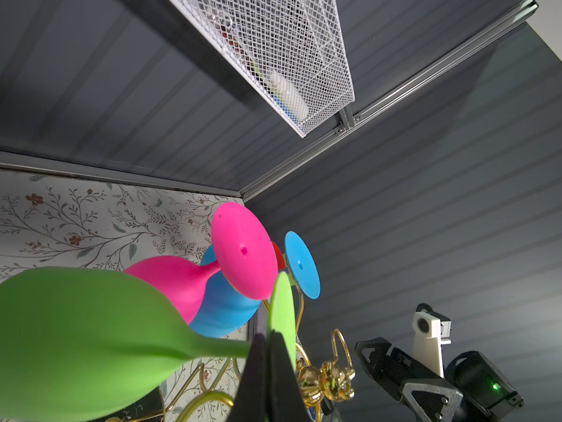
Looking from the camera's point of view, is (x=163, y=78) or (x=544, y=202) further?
(x=544, y=202)

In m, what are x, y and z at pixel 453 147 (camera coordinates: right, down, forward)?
(0.490, -0.170, 0.707)

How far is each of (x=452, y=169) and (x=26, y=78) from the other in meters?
0.91

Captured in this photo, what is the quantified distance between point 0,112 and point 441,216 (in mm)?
944

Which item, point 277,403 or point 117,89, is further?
point 117,89

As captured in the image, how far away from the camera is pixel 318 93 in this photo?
1.171 ft

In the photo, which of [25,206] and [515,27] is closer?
[25,206]

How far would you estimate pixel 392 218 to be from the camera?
2.501ft

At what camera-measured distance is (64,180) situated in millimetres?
371

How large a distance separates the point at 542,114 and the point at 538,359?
0.57m

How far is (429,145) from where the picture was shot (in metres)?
0.73

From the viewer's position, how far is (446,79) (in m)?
0.72

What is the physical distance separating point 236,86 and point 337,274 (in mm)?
631

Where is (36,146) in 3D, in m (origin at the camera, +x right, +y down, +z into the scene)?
(-0.394, -0.097, 0.355)

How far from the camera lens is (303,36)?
0.30 metres

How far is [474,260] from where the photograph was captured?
0.68m

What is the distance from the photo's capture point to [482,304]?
674 mm
